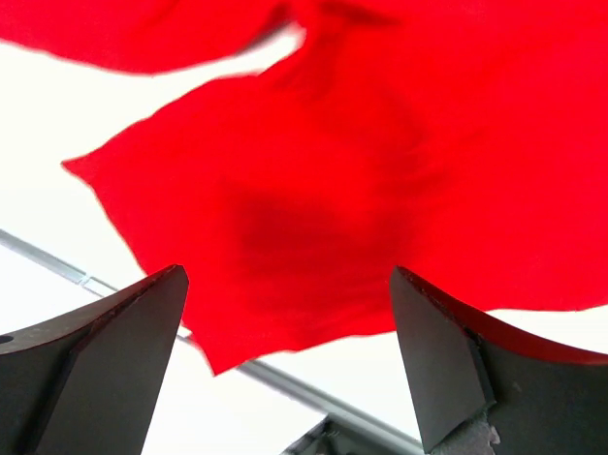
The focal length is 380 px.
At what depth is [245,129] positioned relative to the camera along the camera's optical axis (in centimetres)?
17.2

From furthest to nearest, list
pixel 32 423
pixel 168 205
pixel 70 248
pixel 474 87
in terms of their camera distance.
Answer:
pixel 70 248
pixel 168 205
pixel 474 87
pixel 32 423

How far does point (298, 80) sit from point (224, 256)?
10.5cm

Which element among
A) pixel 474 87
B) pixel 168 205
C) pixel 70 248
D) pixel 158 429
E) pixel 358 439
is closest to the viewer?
pixel 474 87

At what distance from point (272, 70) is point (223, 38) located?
0.02 metres

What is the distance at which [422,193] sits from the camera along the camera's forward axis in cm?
17.6

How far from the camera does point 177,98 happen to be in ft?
0.57

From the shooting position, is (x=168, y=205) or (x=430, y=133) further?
(x=168, y=205)

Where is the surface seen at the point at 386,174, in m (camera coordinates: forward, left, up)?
(0.173, -0.037, 0.024)

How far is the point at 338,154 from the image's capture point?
0.17m

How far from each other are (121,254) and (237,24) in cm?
14.9

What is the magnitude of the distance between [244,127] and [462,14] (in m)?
0.10

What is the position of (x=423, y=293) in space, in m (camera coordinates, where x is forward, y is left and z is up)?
(0.112, -0.035, -0.020)

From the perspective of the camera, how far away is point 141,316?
4.23 inches

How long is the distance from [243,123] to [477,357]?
0.14 meters

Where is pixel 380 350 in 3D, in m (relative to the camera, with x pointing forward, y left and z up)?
(0.231, -0.047, -0.076)

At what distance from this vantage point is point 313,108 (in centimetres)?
16.4

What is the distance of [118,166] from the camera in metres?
0.20

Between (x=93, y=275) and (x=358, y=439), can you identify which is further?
(x=358, y=439)

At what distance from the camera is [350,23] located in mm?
145

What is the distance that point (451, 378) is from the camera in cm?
8.9

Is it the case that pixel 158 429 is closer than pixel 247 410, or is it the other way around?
pixel 247 410

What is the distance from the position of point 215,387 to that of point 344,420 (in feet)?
0.32
